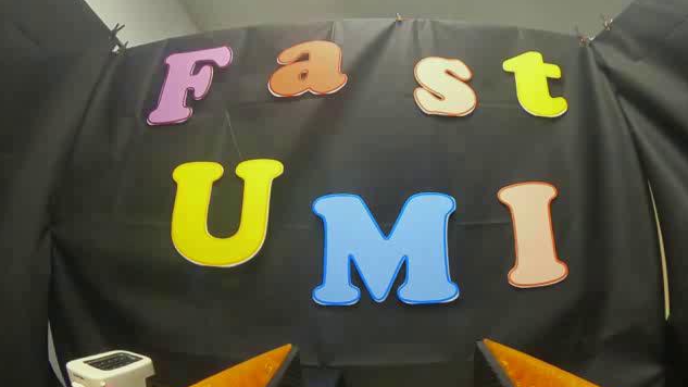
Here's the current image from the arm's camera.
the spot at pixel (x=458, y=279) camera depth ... 75.0 cm
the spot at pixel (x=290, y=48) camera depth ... 97.6 cm
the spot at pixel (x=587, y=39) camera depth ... 96.2 cm
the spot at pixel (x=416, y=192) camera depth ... 81.4 cm
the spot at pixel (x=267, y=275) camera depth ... 78.2 cm
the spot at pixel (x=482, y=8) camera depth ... 220.8 cm
